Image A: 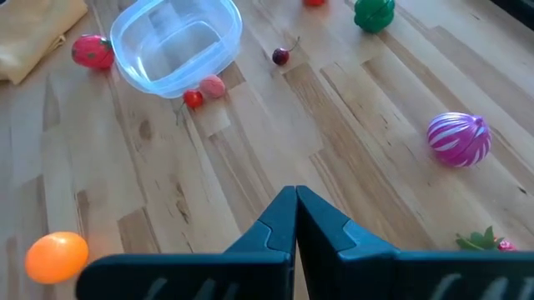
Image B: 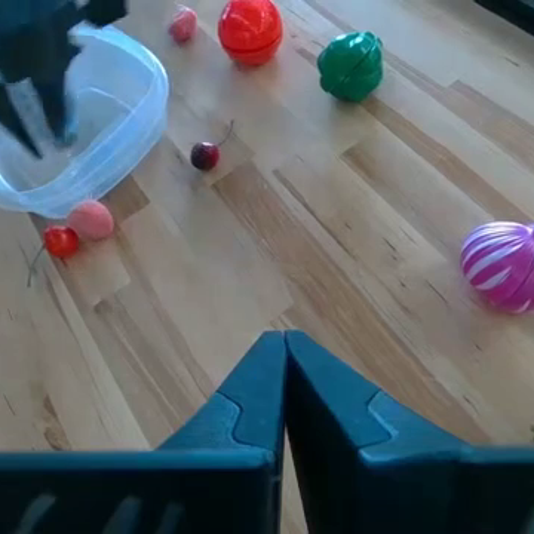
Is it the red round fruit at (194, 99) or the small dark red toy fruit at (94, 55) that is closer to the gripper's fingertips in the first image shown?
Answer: The red round fruit
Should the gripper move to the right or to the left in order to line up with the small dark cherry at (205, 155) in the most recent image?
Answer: Left
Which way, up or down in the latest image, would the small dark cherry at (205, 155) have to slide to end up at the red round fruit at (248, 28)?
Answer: Up
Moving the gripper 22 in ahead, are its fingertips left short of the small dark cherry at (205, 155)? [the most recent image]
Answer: No
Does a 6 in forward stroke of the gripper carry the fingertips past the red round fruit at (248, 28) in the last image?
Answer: No
